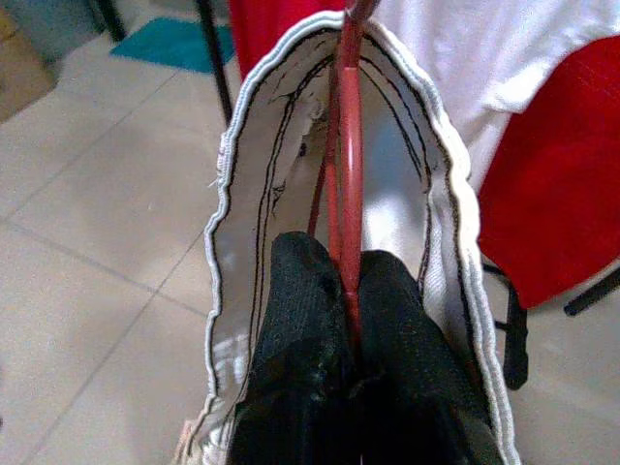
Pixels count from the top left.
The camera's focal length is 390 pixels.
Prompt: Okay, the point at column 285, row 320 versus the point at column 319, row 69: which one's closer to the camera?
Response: The point at column 285, row 320.

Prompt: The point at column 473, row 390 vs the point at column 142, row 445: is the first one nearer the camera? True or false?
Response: True.

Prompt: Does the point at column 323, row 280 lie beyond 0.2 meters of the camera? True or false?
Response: False.

